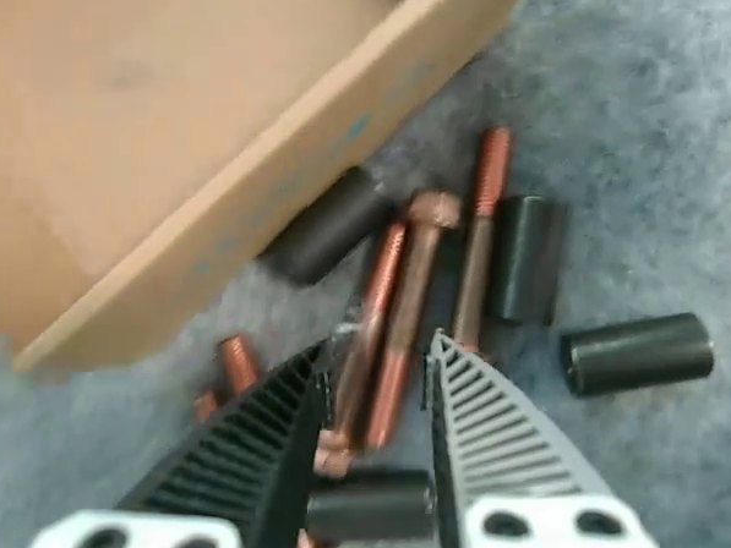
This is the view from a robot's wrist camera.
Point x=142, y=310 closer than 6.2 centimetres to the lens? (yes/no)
No.
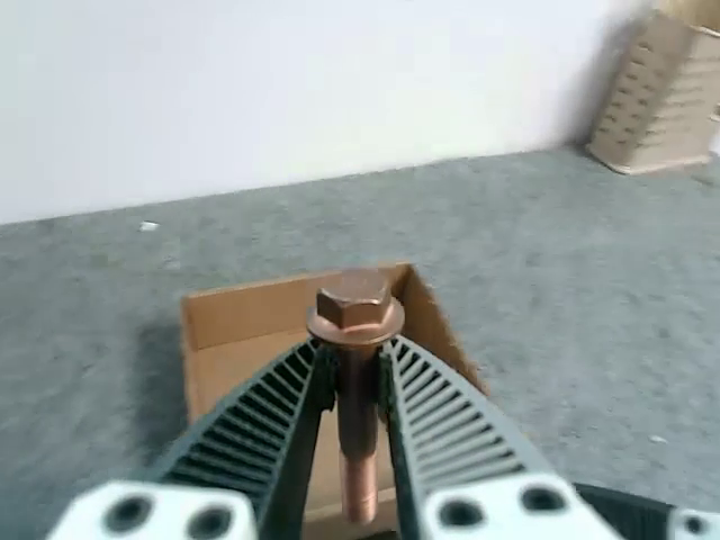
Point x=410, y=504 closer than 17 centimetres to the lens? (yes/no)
Yes.
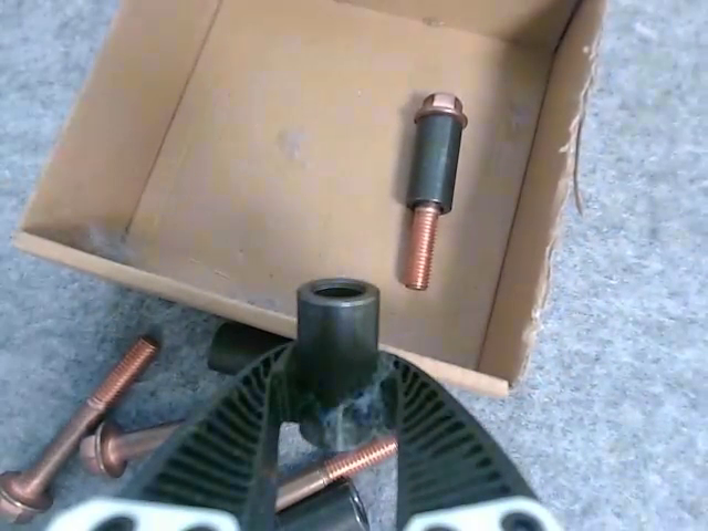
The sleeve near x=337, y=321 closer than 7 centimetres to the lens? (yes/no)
No.
